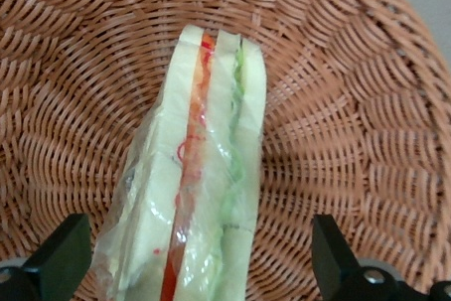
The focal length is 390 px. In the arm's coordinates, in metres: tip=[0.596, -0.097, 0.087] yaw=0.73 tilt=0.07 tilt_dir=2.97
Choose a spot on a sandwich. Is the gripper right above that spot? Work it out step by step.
Sandwich: pixel (172, 256)
Spot straight below the gripper: (204, 220)
Gap right in the picture ≈ -0.007 m
Gap up in the picture ≈ 0.001 m
Picture right, in the arm's axes = (cos(yaw), sin(yaw)) = (cos(0.73), sin(0.73)) = (0.745, 0.667)
Picture up, in the arm's axes = (-sin(yaw), cos(yaw)) = (-0.667, 0.745)
Move = gap right × picture right + gap up × picture up = -0.007 × (0.745, 0.667) + 0.001 × (-0.667, 0.745) = (-0.006, -0.004) m
New position = tip + move = (0.596, -0.097) + (-0.006, -0.004) = (0.590, -0.101) m
Distance to move = √((-0.006)² + (-0.004)²) = 0.007 m
Lined up (within 0.02 m)? 0.007 < 0.02, so yes
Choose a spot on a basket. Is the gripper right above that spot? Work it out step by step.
Basket: pixel (42, 68)
Spot straight below the gripper: (204, 220)
Gap right in the picture ≈ -0.106 m
Gap up in the picture ≈ 0.064 m
Picture right, in the arm's axes = (cos(yaw), sin(yaw)) = (cos(0.73), sin(0.73)) = (0.745, 0.667)
Picture up, in the arm's axes = (-sin(yaw), cos(yaw)) = (-0.667, 0.745)
Move = gap right × picture right + gap up × picture up = -0.106 × (0.745, 0.667) + 0.064 × (-0.667, 0.745) = (-0.122, -0.023) m
New position = tip + move = (0.596, -0.097) + (-0.122, -0.023) = (0.474, -0.120) m
Distance to move = √((-0.122)² + (-0.023)²) = 0.124 m
Lined up (within 0.02 m)? 0.124 ≥ 0.02, so no
